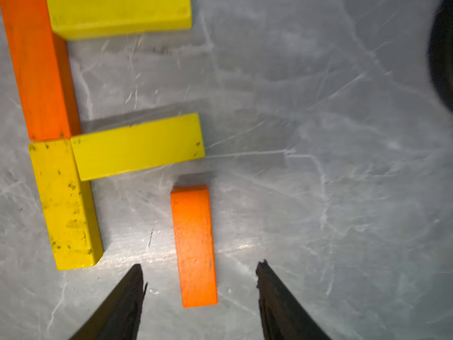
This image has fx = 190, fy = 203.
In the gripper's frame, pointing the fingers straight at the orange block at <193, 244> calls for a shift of 0.3 inches to the left and 1.0 inches down.
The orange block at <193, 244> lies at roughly 5.7 inches from the camera.
